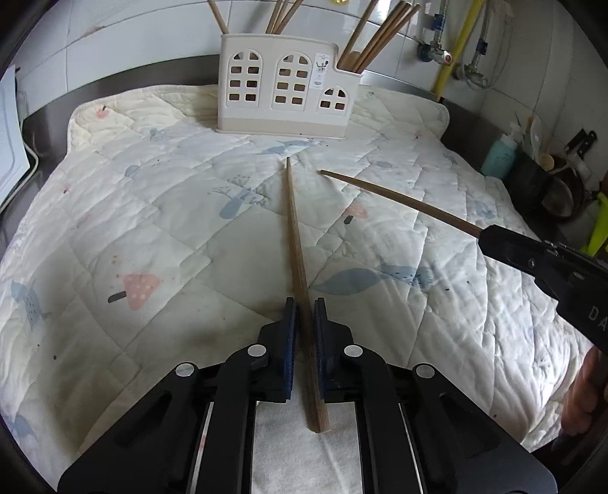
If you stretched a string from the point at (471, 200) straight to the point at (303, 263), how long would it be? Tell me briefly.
They're about 0.278 meters apart.
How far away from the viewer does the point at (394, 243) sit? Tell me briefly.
Roughly 0.178 meters.
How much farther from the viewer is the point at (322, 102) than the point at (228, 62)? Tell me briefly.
Around 0.063 meters, I think.
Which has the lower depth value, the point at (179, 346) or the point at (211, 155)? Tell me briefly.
The point at (179, 346) is closer to the camera.
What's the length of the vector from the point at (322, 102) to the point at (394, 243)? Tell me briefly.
My estimate is 0.219 meters.
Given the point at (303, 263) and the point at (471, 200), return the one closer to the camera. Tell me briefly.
The point at (303, 263) is nearer.
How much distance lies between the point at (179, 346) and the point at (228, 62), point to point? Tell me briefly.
Somewhere around 0.301 meters.
